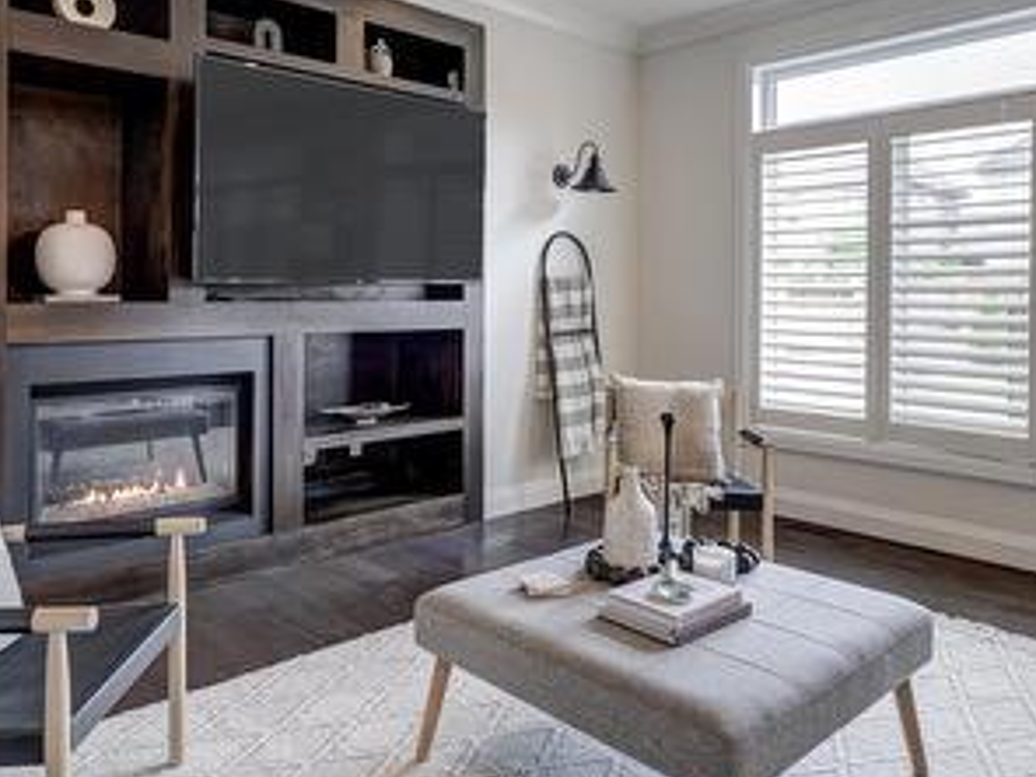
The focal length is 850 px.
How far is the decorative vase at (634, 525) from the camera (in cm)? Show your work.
Edge pixels: (636, 469), (626, 570)
Physical size ≈ 27.8 cm
Apparent size = √((636 - 626)² + (570 - 469)²) = 101 px
Distance from the camera = focal length · physical size / apparent size = 850 · 27.8 / 101 = 234.0 cm
